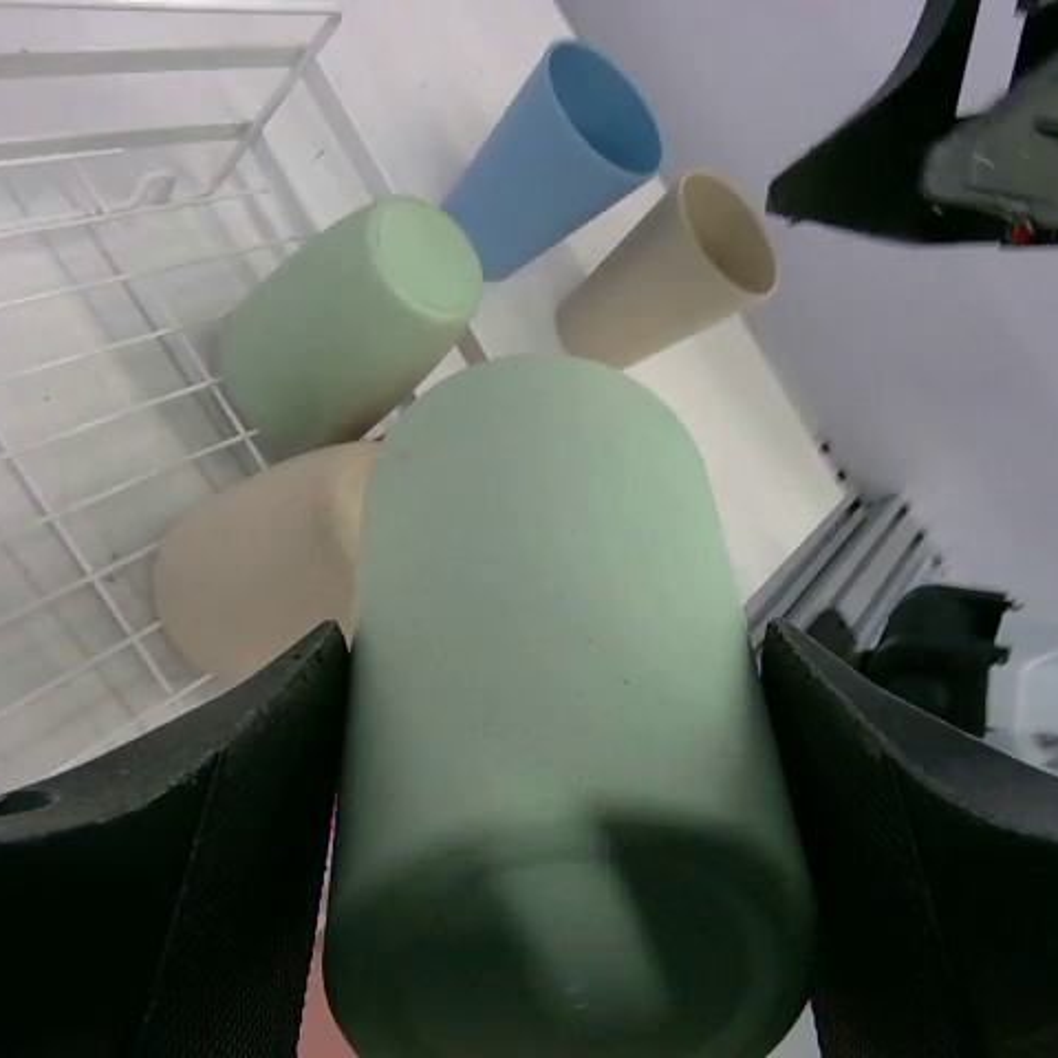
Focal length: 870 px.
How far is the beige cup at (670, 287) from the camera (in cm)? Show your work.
Actual size: about 7.3 cm
Endpoints: (622, 242), (711, 325)
Apparent size = sqrt((711 - 622)^2 + (325 - 242)^2) = 122 px
Depth = focal length * actual size / apparent size = 870 * 7.3 / 122 = 52.1 cm
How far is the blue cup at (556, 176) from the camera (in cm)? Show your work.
Actual size: about 7.3 cm
Endpoints: (509, 107), (588, 221)
Apparent size = sqrt((588 - 509)^2 + (221 - 107)^2) = 139 px
Depth = focal length * actual size / apparent size = 870 * 7.3 / 139 = 45.7 cm
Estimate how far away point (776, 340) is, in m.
0.791
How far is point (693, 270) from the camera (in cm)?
48.6
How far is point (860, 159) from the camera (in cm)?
32.9
